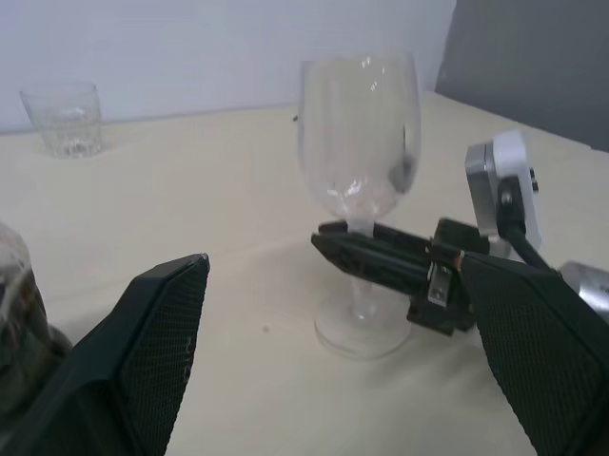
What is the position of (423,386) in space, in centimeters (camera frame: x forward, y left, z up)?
(23.6, -7.6, -10.0)

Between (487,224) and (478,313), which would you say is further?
(487,224)

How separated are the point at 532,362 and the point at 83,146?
0.545m

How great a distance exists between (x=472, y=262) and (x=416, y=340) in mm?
187

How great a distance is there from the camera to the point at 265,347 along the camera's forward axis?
254 mm

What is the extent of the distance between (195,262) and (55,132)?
0.490 meters

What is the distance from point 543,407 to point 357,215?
150 mm

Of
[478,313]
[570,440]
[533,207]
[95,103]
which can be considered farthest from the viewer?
[95,103]

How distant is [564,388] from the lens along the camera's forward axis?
64 millimetres

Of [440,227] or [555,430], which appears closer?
[555,430]

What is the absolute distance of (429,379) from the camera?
0.240 m

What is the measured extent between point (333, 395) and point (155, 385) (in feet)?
0.598

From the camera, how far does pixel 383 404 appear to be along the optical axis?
225 mm

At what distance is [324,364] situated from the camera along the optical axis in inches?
9.69

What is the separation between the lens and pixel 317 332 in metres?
0.266

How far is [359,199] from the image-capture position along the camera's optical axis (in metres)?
0.205

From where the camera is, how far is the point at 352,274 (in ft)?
0.782

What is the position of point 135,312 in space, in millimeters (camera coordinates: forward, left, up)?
(67, 30, -15)

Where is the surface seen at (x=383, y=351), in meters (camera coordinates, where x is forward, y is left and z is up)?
(0.255, -0.055, -0.083)

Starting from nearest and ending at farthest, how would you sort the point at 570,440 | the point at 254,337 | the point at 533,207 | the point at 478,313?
the point at 570,440 → the point at 478,313 → the point at 533,207 → the point at 254,337

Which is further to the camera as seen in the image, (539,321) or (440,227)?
(440,227)

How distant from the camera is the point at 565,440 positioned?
0.064 metres

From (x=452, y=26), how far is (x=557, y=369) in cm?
96.7
